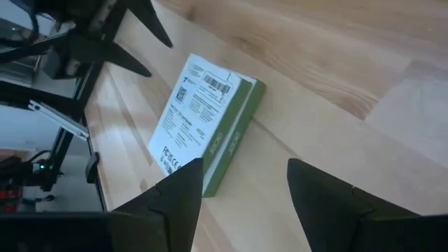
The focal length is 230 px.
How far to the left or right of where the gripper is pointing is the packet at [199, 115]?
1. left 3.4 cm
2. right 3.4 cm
1
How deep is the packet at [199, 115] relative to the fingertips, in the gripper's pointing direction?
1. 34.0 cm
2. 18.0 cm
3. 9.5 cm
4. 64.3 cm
3
